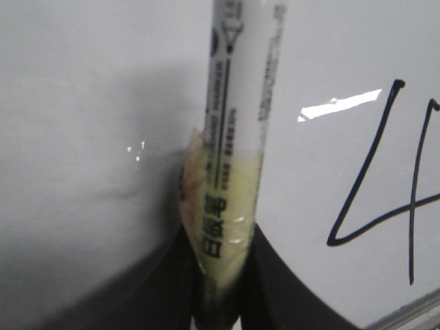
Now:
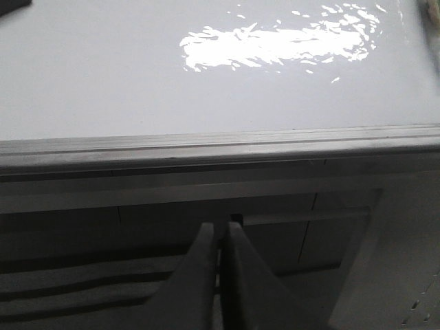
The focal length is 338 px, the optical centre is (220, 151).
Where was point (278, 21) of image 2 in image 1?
out of view
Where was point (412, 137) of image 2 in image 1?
out of view
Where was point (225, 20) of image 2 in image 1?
out of view
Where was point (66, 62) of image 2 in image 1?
out of view
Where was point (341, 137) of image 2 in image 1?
out of view
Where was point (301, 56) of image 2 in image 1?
out of view
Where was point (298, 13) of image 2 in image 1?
out of view
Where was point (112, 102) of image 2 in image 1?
out of view
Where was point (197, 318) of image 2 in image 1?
on the gripper
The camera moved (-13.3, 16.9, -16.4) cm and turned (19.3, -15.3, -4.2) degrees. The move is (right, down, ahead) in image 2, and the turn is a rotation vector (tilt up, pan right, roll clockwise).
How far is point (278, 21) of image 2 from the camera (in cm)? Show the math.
Match in image 1: out of view, so can't triangulate
Depth by eye ≈ 27.0 cm
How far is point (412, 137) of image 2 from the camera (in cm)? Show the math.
Match in image 1: out of view, so can't triangulate
Depth by eye ≈ 26.2 cm
